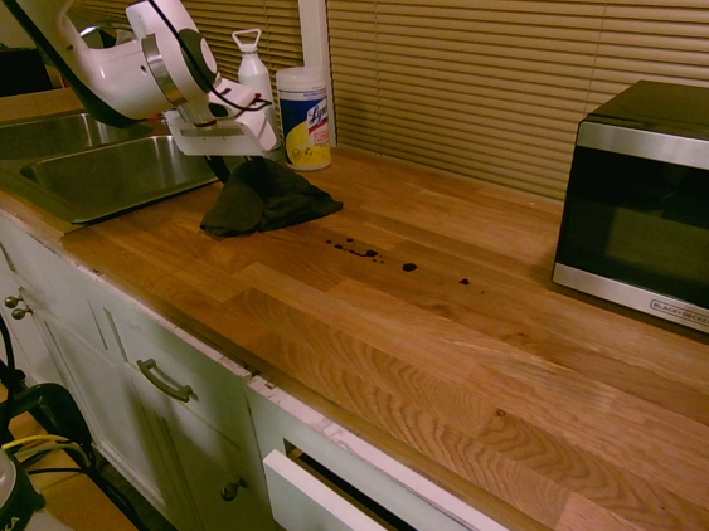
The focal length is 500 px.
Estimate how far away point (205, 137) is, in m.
0.843
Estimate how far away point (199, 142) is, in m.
0.859
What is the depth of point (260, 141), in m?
0.799
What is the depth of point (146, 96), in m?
0.661
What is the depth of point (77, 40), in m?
0.588
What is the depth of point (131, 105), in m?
0.663
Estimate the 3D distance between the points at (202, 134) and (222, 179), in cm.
9.8
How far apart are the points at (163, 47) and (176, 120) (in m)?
0.212
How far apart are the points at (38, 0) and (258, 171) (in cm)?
39.9
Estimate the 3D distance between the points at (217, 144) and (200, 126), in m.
0.043
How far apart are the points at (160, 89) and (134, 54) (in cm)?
5.0
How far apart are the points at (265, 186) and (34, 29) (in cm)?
40.5
